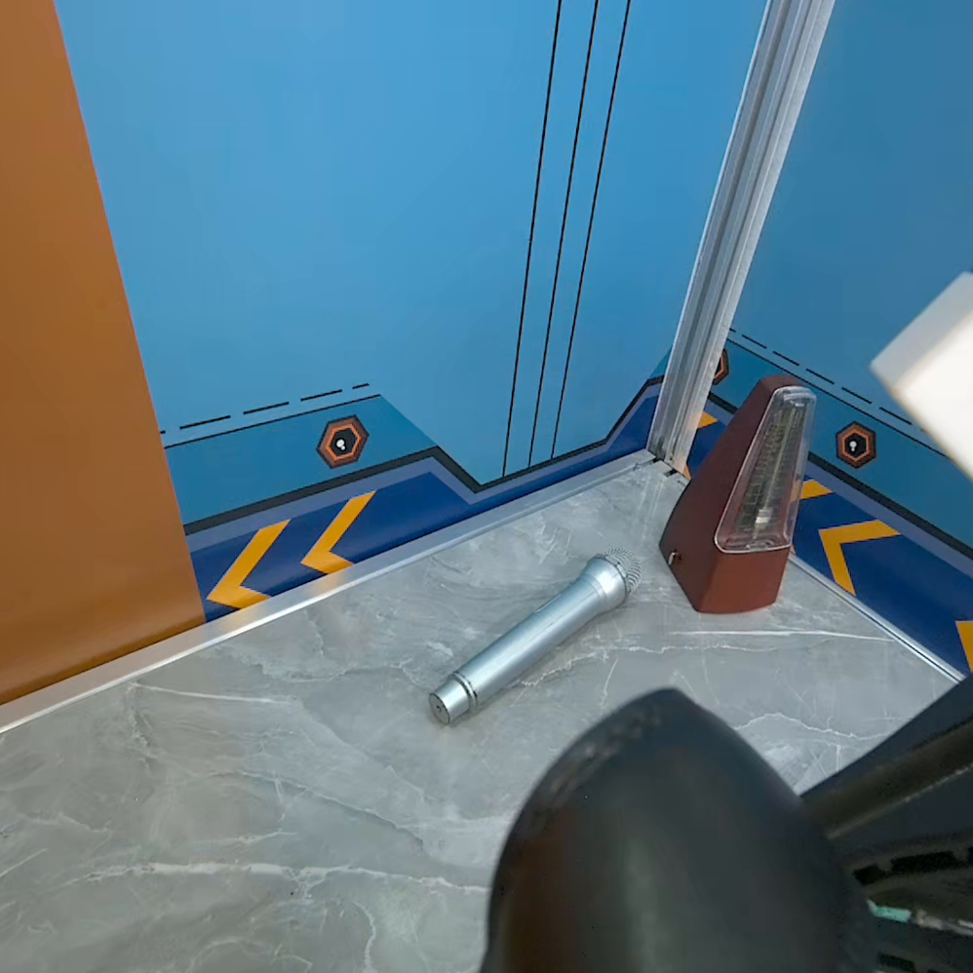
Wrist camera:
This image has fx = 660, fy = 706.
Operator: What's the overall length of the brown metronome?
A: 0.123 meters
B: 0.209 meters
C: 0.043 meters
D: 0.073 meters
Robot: B
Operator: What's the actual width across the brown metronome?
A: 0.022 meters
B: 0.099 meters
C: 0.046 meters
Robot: B
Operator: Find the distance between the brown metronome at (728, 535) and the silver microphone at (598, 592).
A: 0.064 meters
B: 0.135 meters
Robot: B
